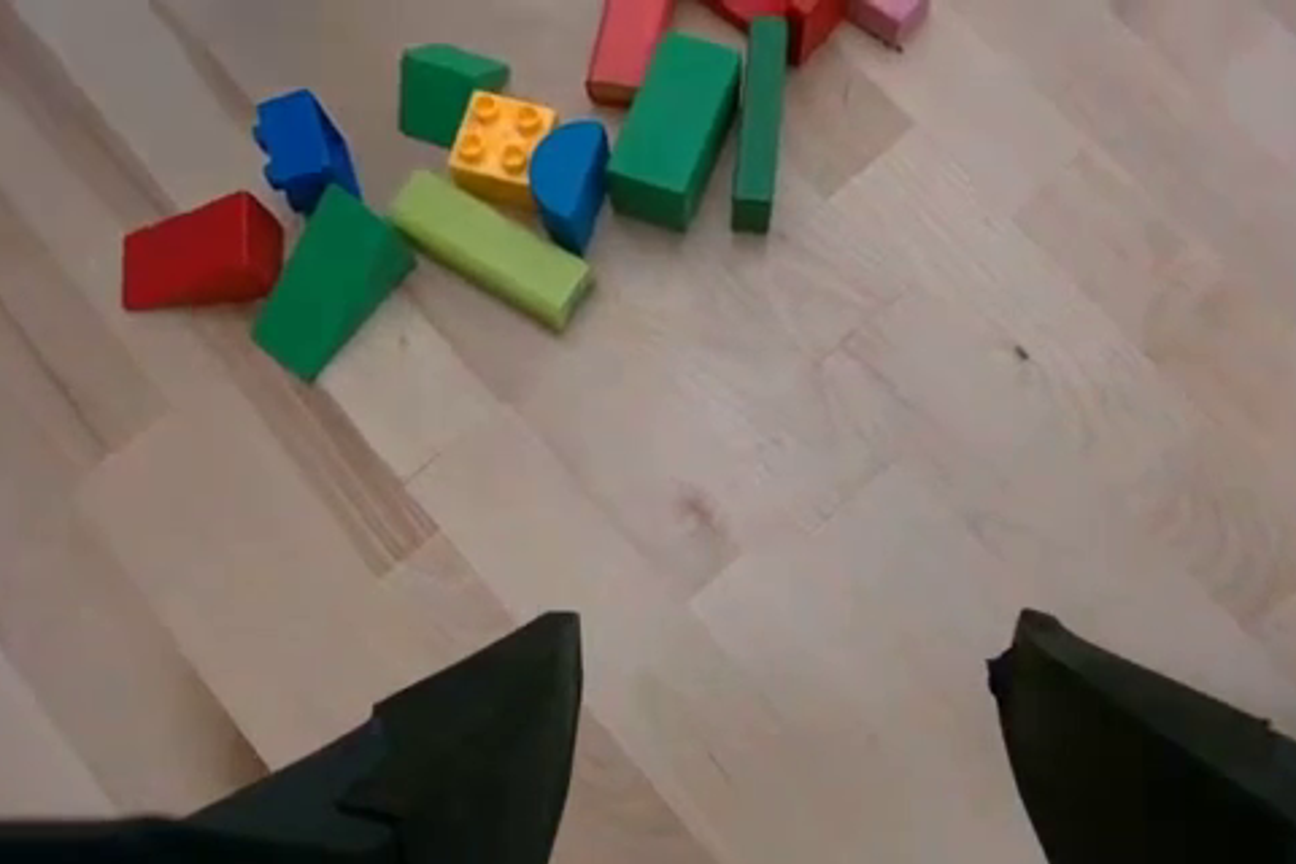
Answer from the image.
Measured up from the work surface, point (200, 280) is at 17mm.
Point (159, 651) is 0mm above the work surface.
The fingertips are 195mm off the work surface.
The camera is 305mm above the work surface.
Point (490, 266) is 15mm above the work surface.
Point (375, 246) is 19mm above the work surface.
